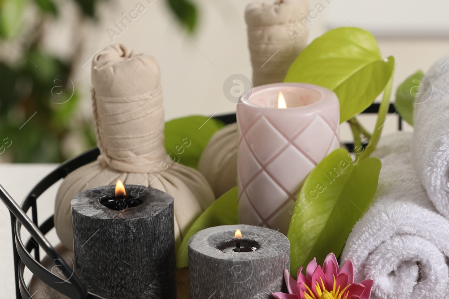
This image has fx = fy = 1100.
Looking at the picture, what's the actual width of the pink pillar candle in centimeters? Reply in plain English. Around 5.8 centimetres, I'd say.
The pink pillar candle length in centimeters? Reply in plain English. It comes to about 10.1 centimetres.
